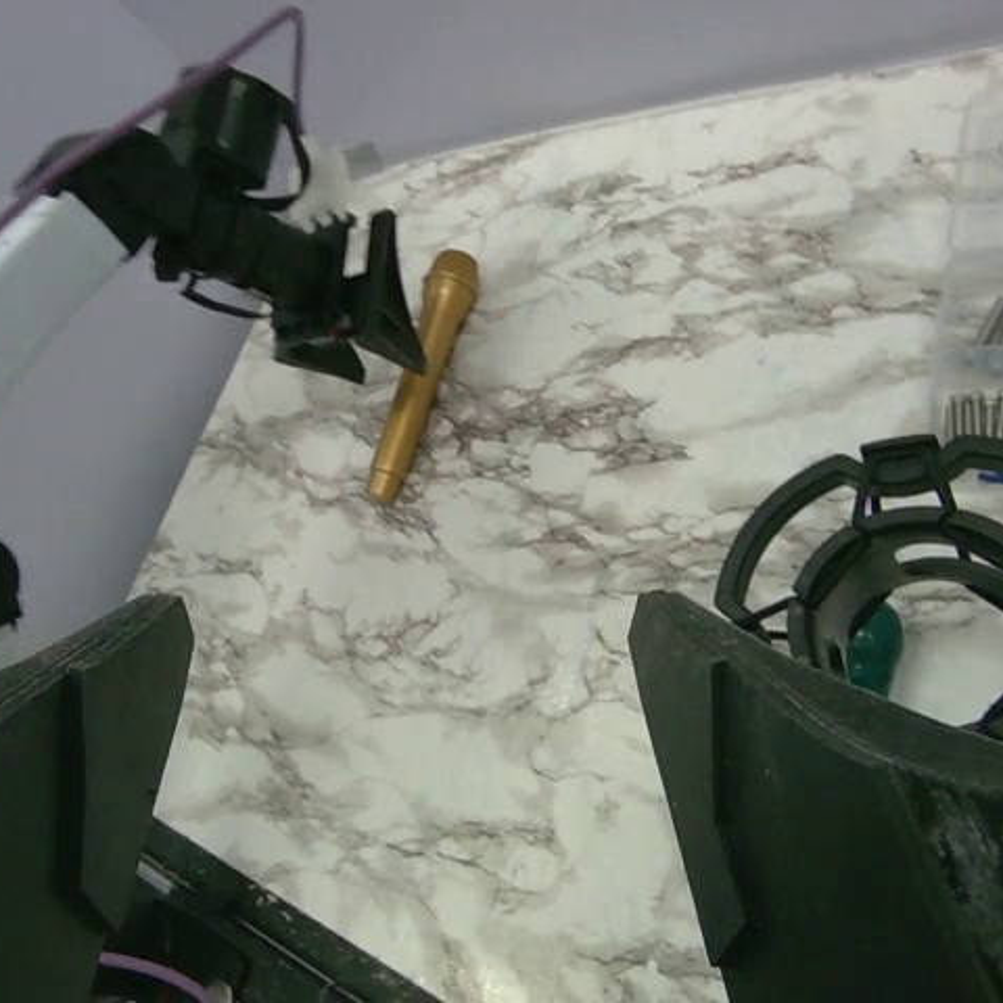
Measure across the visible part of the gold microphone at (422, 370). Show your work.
True size ≈ 23.0 cm
Opposite edges: (379, 502), (461, 254)
Apparent size = sqrt((461 - 379)^2 + (502 - 254)^2) = 261 px
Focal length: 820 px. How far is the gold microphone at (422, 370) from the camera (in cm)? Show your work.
Depth = focal length * true size / apparent size = 820 * 23.0 / 261 = 72.3 cm
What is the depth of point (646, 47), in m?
0.67
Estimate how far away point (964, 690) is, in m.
0.41
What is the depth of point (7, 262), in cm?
42.8
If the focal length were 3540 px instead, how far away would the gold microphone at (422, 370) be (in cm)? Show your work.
Depth = focal length * true size / apparent size = 3540 * 23.0 / 261 = 312.0 cm
